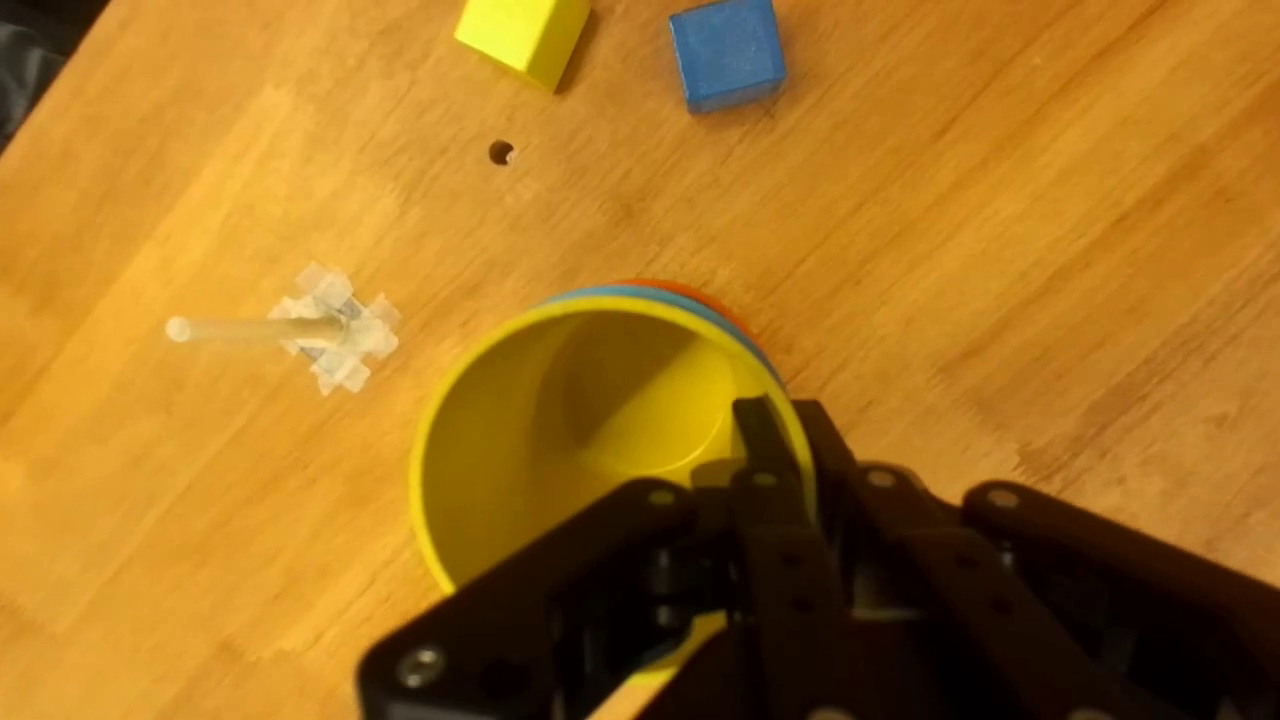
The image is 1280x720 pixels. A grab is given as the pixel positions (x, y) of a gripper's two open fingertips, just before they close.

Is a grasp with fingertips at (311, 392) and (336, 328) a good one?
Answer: No

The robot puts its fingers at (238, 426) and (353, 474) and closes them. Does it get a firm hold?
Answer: No

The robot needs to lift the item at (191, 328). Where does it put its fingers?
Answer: [[185, 306], [304, 353]]

